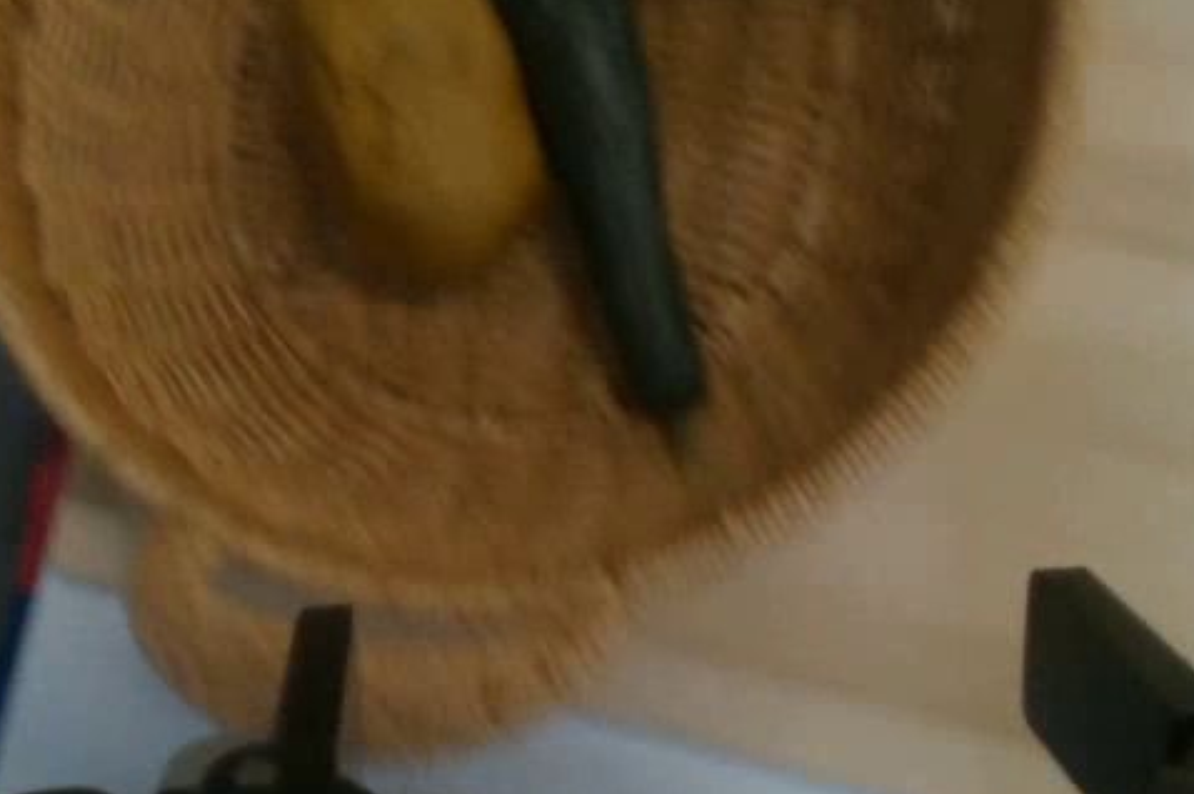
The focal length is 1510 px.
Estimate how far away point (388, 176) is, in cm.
36.2
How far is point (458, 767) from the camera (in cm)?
40.3
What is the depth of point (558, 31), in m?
0.365
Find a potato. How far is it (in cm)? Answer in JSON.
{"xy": [403, 53], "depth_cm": 36.0}
